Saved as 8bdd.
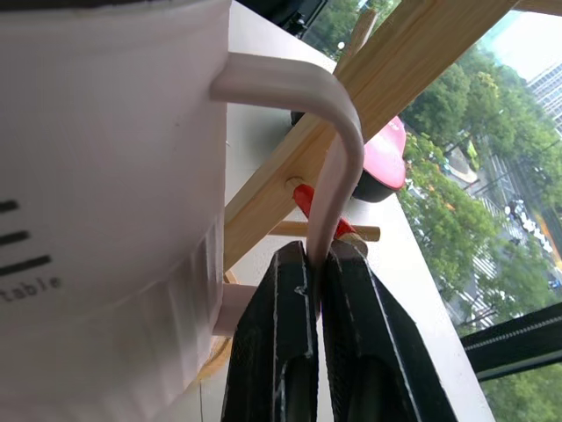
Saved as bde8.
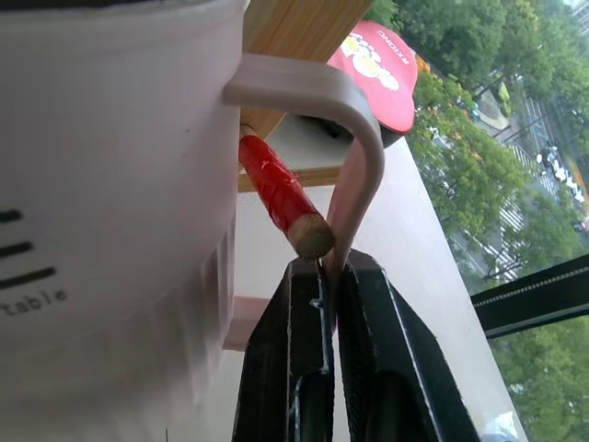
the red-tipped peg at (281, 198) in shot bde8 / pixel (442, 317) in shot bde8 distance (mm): 377
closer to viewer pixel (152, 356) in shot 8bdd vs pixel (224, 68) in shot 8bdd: pixel (224, 68) in shot 8bdd
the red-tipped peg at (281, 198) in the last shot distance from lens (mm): 82
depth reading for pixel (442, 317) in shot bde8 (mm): 399
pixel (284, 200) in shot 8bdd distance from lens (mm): 147
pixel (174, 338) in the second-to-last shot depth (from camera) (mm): 93
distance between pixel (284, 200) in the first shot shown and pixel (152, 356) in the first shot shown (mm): 79
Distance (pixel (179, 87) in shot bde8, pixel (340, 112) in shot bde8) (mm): 28
